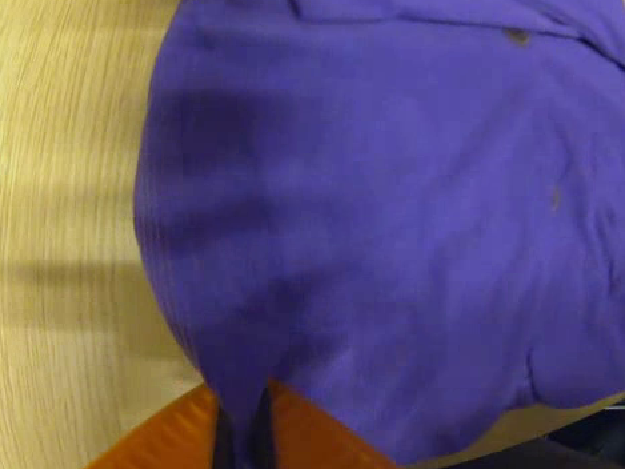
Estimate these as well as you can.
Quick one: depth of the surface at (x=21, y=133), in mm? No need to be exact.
Approx. 175 mm.
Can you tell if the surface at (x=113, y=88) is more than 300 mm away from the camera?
No.
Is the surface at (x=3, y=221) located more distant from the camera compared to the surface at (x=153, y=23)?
No.
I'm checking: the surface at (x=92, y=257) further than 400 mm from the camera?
No.
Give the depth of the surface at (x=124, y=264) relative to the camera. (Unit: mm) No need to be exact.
Approx. 187 mm.
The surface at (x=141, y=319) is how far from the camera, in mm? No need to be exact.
Approx. 187 mm.
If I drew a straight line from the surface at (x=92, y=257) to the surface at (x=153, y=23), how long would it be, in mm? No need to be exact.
Approx. 149 mm.
